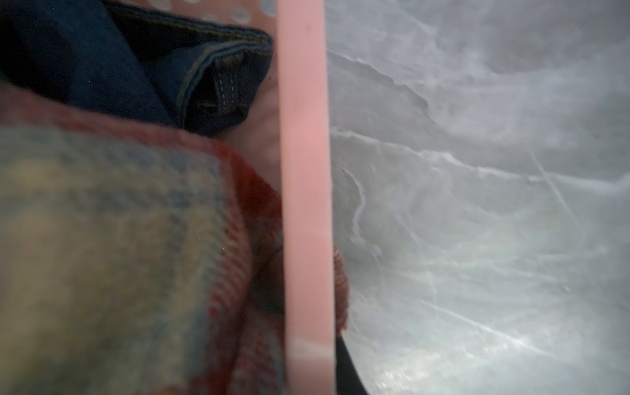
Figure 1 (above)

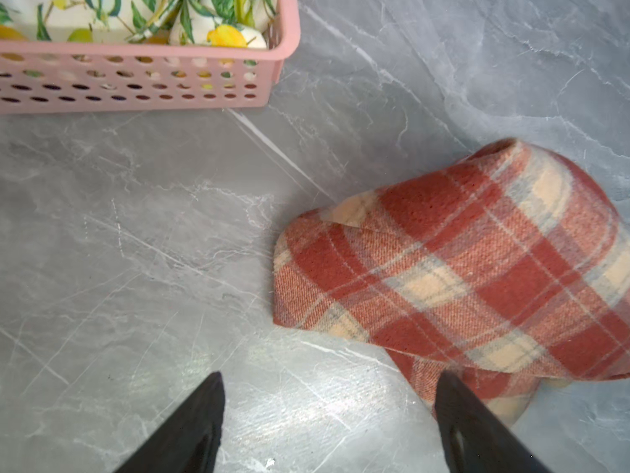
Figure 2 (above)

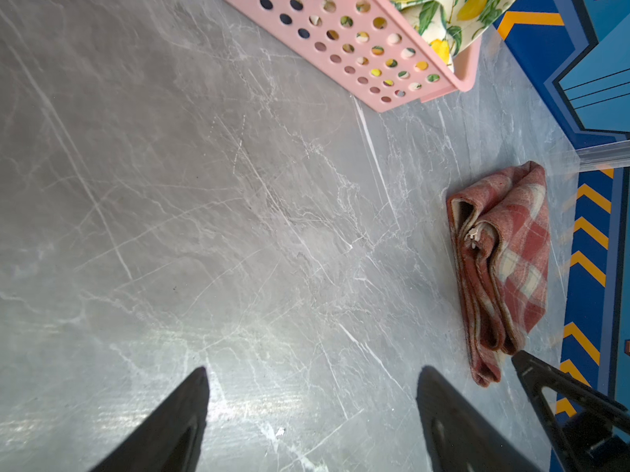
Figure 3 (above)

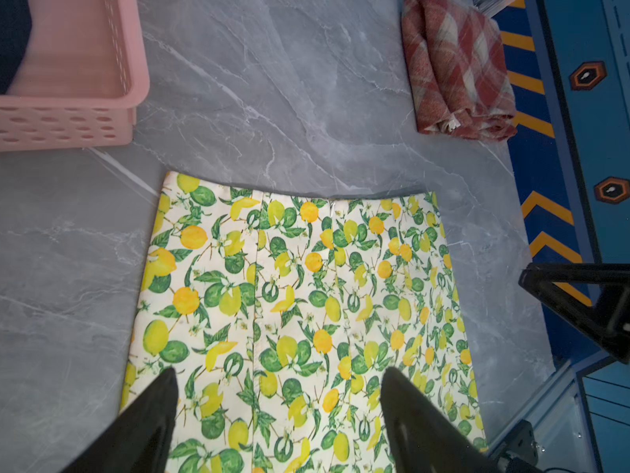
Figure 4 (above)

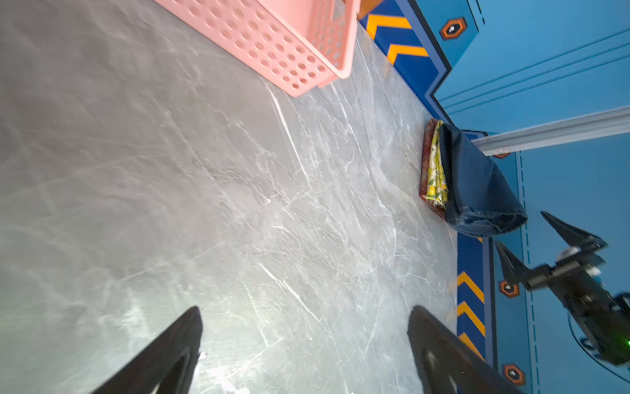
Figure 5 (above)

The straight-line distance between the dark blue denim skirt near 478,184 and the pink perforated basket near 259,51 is 21.3 inches.
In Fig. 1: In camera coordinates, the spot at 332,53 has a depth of 5.0 inches.
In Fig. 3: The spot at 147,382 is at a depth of 6.4 inches.
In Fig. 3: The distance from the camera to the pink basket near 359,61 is 7.9 inches.
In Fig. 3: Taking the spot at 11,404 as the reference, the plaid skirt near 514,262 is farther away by 9.1 inches.
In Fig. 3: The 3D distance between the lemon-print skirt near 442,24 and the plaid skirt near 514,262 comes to 12.5 inches.
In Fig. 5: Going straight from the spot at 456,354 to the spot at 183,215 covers 8.3 inches.
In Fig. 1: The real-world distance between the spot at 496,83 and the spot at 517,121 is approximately 0.8 inches.
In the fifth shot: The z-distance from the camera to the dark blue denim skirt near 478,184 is 20.1 inches.
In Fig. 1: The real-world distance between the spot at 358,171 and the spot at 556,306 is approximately 4.3 inches.
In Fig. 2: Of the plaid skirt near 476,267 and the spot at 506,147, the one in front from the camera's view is the spot at 506,147.
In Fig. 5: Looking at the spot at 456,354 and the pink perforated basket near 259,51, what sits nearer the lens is the spot at 456,354.
